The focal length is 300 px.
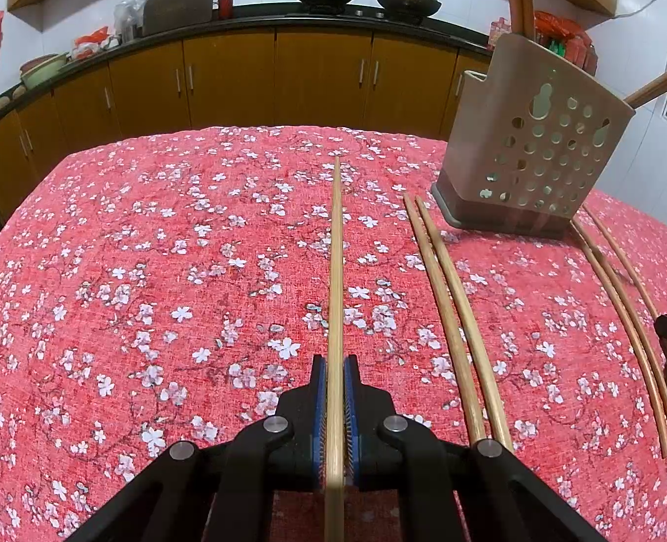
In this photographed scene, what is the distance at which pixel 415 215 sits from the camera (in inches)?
8.15

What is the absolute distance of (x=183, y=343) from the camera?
0.424 ft

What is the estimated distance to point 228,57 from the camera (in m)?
0.945

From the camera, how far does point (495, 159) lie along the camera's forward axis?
0.550 ft

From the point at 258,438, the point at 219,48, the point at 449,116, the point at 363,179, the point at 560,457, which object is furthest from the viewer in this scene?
the point at 449,116

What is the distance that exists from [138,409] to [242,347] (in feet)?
0.191

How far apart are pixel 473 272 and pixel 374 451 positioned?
0.146m

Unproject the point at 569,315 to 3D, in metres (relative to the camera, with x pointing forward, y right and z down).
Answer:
(0.160, 0.161, 0.028)

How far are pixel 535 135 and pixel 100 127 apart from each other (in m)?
1.632

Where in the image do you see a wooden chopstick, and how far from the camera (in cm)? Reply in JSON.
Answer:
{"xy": [335, 274], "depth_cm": 15.6}

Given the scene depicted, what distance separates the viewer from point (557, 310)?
0.531ft

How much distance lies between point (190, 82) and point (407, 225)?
4.177ft

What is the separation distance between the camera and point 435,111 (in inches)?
47.17

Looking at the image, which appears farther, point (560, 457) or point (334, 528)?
point (560, 457)

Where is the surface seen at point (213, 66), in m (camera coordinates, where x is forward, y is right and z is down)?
(0.963, -0.484, -0.837)

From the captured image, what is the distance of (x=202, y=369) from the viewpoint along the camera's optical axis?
0.400 ft

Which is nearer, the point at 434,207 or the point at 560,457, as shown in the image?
the point at 560,457

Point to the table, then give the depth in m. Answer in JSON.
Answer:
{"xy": [138, 289], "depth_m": 0.147}

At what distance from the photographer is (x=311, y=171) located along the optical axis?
0.789 feet

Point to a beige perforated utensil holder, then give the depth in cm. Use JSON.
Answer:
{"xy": [535, 156], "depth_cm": 16.2}
